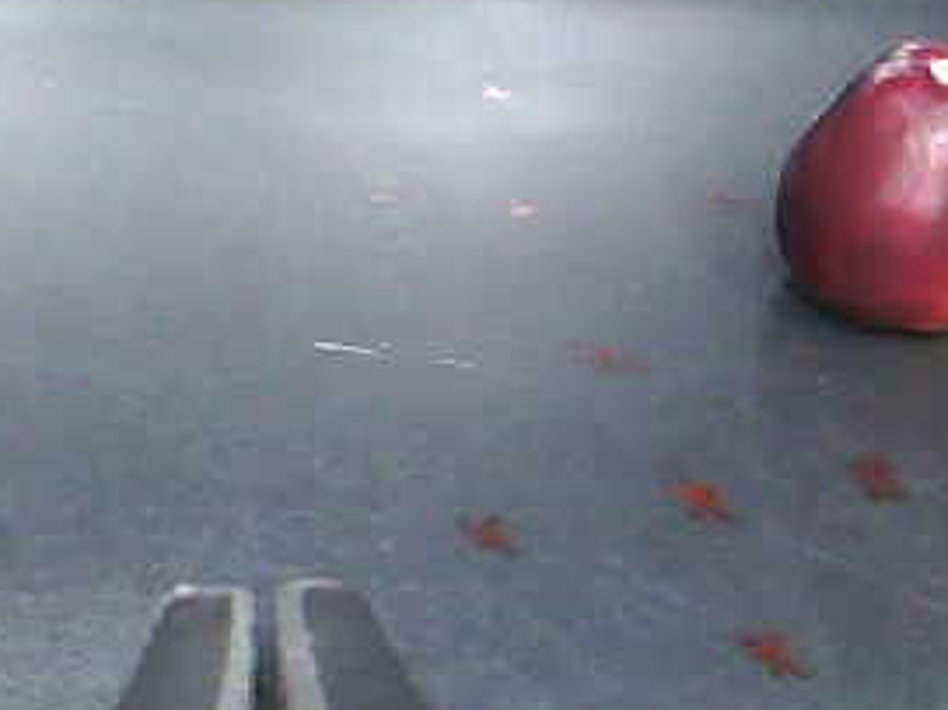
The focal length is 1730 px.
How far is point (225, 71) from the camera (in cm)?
64.6
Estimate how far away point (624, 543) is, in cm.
46.4
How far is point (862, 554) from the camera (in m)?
0.471
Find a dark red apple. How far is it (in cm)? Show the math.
Position in the image: (914, 183)
Edges: (913, 43), (913, 330)
Span in pixels = 330 - 43 = 287 px
Actual span ≈ 8.8 cm
Depth = focal length * actual span / span in pixels = 1730 * 8.8 / 287 = 53.0 cm
